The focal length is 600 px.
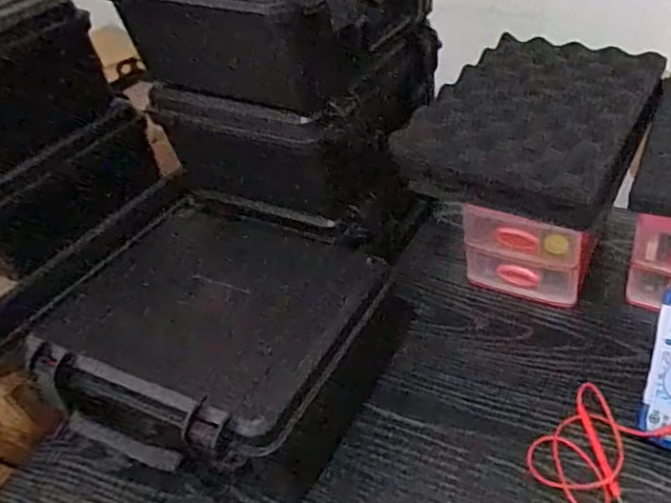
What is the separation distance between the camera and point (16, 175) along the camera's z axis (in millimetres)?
704

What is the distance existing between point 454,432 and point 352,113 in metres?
0.327

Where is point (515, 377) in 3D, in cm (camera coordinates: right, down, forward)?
(18.8, 13.1, 60.1)

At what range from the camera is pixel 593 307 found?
635 millimetres

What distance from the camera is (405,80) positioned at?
0.656 meters

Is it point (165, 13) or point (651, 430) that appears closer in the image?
point (651, 430)

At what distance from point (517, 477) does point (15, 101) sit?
0.644 meters

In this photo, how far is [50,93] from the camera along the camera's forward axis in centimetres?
76.6

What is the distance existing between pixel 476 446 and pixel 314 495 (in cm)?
15.1

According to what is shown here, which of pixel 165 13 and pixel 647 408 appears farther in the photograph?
pixel 165 13

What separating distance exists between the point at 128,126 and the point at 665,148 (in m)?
0.632

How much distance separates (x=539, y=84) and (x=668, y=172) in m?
0.212

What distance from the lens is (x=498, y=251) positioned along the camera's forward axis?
2.081 feet

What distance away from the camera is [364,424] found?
0.591 metres

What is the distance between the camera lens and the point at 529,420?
0.568 meters

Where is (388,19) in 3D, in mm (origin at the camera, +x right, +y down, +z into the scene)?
(56, -235, 598)

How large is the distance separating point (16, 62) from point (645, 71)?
0.659 metres

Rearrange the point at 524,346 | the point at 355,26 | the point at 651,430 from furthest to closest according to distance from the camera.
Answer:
the point at 524,346
the point at 355,26
the point at 651,430

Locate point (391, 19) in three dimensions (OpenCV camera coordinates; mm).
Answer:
(60, -236, 600)

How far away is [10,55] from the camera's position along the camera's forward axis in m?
0.696

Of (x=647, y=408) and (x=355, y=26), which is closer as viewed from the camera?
(x=647, y=408)

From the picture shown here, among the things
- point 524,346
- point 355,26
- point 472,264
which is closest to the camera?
point 355,26

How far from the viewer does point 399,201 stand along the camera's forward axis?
2.283ft
